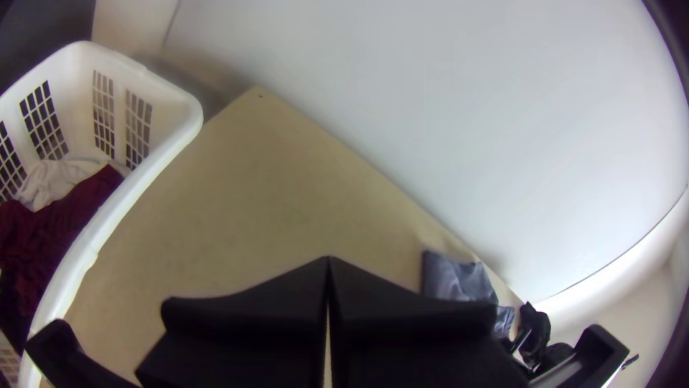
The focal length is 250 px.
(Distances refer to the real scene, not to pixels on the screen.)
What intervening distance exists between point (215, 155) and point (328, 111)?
31.8 cm

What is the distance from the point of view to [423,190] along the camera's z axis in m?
0.615

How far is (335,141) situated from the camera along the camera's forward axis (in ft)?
1.452

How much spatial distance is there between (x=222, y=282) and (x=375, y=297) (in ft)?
0.669

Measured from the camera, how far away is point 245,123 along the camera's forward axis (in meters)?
0.341

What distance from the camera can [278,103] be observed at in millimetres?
410

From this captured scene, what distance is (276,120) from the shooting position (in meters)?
0.383

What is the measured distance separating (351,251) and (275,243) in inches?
4.33

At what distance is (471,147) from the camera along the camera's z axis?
0.492 metres

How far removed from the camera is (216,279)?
0.705 feet

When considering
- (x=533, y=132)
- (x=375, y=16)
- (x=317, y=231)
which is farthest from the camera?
(x=533, y=132)

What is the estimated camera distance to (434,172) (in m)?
0.567

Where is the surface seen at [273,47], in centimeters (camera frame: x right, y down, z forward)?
(-11.5, -32.6, 45.4)

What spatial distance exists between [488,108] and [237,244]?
52.6 cm

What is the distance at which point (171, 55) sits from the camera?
50.6 cm

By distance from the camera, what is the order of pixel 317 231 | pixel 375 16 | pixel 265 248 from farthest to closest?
1. pixel 375 16
2. pixel 317 231
3. pixel 265 248

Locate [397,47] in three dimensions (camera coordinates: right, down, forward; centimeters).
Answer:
(13.4, -28.8, 39.7)

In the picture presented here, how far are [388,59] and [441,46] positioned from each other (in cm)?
10.9

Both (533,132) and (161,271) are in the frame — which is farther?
(533,132)

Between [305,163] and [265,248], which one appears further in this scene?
[305,163]

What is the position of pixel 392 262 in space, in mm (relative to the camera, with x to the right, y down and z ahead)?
(102, 100, 367)

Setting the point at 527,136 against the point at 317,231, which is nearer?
the point at 317,231

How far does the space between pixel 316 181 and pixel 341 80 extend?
25.1 cm
